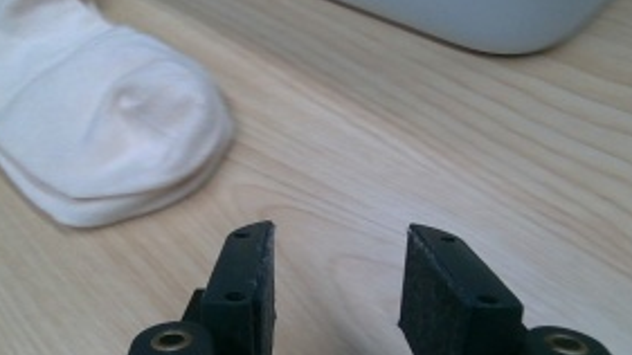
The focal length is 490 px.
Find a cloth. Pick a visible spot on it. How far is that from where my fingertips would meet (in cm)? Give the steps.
Where the fingertips would meet: at (339, 275), depth ≈ 11.2 cm
Cloth: at (93, 111), depth ≈ 18.0 cm
Forward = object depth - fingertip depth = 18.0 - 11.2 = 6.8 cm
Right of the fingertips ≈ -8.5 cm
Down from the fingertips ≈ -5.7 cm
Straight-line distance = √(forward² + right² + down²) = √(6.8² + (-8.5)² + (-5.7)²) = 12.3 cm
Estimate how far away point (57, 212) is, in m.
0.17
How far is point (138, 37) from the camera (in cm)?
20.2
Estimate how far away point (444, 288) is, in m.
0.08
